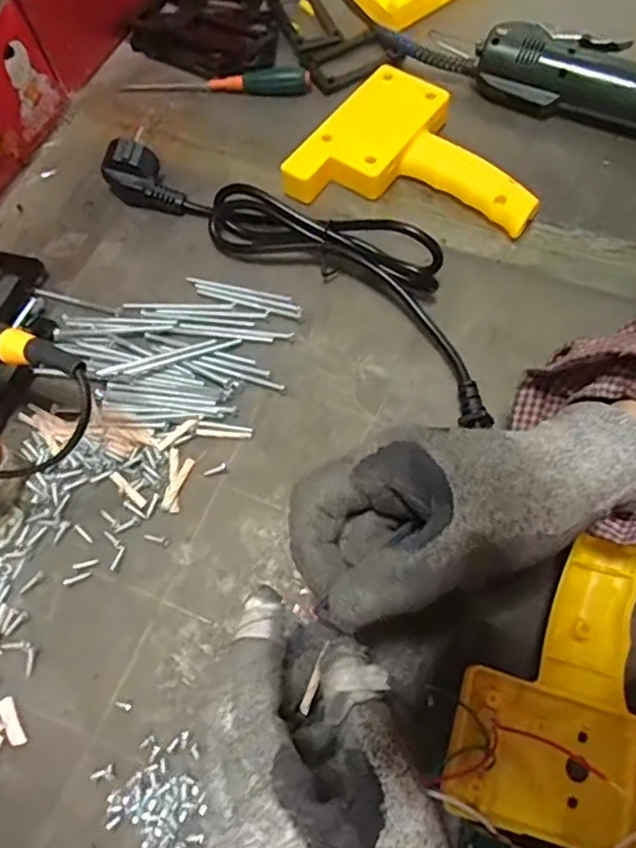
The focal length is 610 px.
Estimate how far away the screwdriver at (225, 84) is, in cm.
46.9
